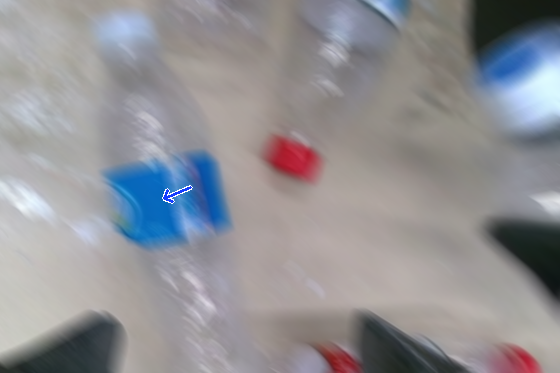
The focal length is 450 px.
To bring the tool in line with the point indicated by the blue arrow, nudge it left.
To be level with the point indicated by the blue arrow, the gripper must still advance 8.4 cm.
